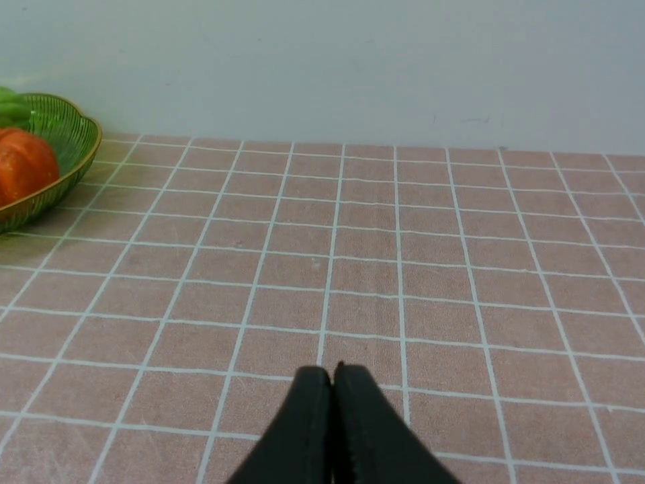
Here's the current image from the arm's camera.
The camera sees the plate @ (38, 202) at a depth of forty-two centimetres.
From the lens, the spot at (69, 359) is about thirty-four centimetres away.
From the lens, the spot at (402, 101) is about fifty-five centimetres away.
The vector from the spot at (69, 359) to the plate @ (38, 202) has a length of fourteen centimetres.
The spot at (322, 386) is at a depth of ten centimetres.
